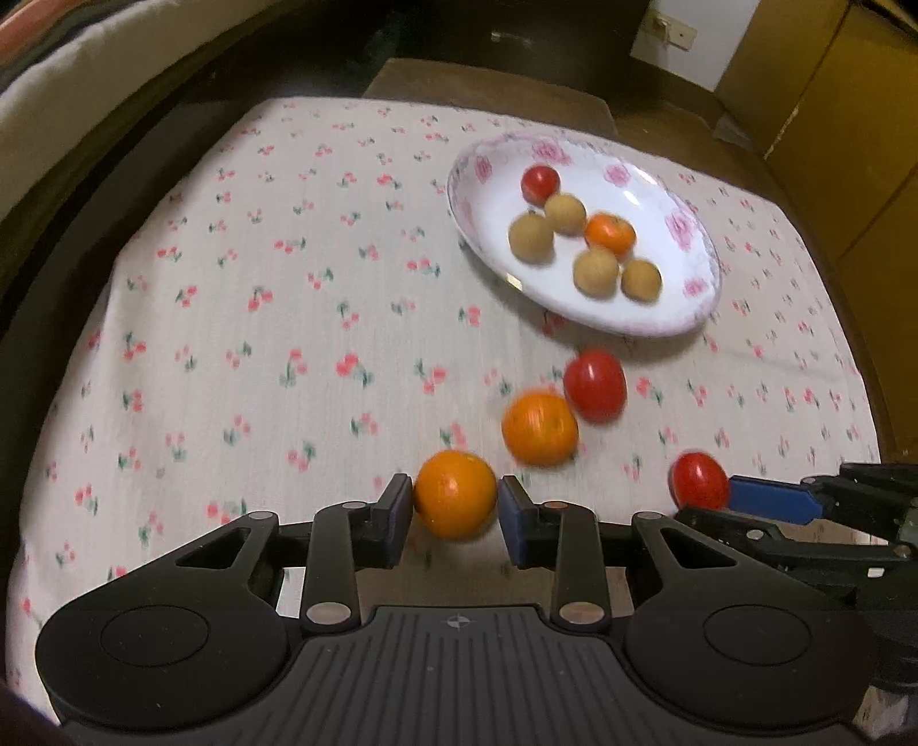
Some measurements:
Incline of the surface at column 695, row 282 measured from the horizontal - 52 degrees
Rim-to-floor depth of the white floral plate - 2.9 centimetres
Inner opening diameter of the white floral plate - 17.8 centimetres
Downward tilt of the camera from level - 60 degrees
